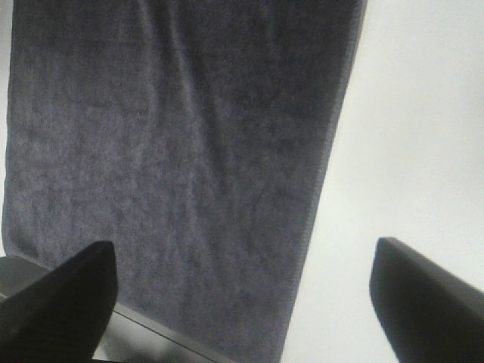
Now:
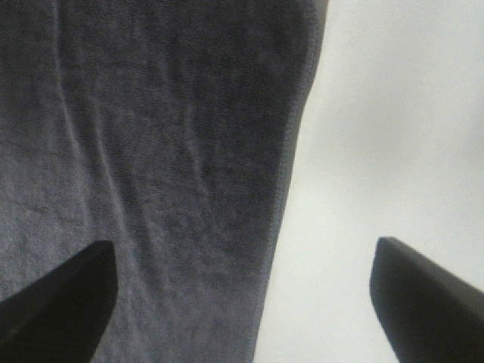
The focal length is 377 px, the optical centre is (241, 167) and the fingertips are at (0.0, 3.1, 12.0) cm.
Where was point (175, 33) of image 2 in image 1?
out of view
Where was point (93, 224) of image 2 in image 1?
[159, 109]
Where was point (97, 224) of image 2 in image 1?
[163, 108]
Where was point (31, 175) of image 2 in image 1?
[96, 70]
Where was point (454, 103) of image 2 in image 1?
out of view
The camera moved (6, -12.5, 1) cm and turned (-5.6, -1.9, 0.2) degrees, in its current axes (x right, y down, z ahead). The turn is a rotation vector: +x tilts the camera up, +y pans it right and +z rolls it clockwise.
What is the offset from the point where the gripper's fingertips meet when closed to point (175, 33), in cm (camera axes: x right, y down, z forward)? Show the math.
Same point in image 1: out of view, so can't triangulate
Estimated depth ≈ 24.0 cm
Right of the camera = (x - centre x) · depth / focal length = (175 - 241) · 24.0 / 377 = -4.2 cm
Down from the camera = (y - centre y) · depth / focal length = (33 - 167) · 24.0 / 377 = -8.5 cm
Offset = (right, down, depth) - fingertips = (-4.2, -8.5, 24.0) - (0.0, 3.1, 12.0) = (-4.2, -11.6, 12.0) cm
Between the fingers? no
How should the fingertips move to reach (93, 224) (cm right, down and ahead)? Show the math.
Same point in image 1: (159, 109)
Lens distortion: small
Without the rotation = (159, 109) rotated by (5.6, 1.9, -0.2) degrees = (170, 71)
Parallax in y = 71 - 224 = -153 px
Pixels from centre = 71 - 167 = -96 px
Depth = (focal length · move down - pixels from centre · move ahead) / parallax = (377 · (-12.5) - (-96) · 1) / (-153) = (-4712.5 - (-96)) / (-153) = -4616.5 / (-153) = 30.2 cm
Right of the camera = (x - centre x) · depth / focal length = (93 - 241) · 30.2 / 377 = -11.9 cm
Down from the camera = (y - centre y) · depth / focal length = (224 - 167) · 30.2 / 377 = 4.6 cm
Offset = (right, down, depth) - fingertips = (-11.9, 4.6, 30.2) - (0.0, 3.1, 12.0) = (-11.9, 1.5, 18.2) cm
Between the fingers? no
